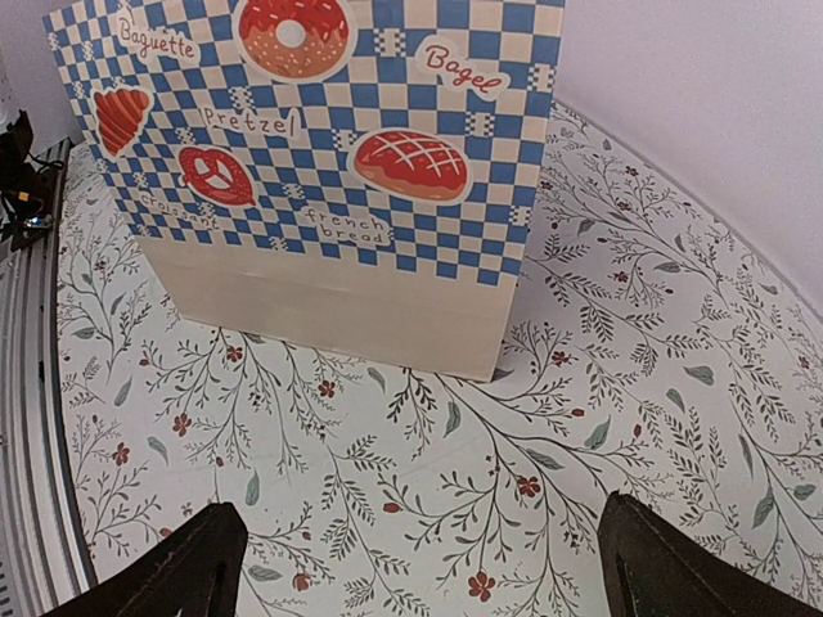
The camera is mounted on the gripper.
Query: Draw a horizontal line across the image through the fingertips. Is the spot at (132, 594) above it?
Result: No.
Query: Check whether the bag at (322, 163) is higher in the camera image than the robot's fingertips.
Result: Yes.
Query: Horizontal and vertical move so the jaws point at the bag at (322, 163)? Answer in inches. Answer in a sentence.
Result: Move 1.7in left and 2.5in up.
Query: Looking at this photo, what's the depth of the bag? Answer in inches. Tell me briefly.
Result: Approximately 7.8in.
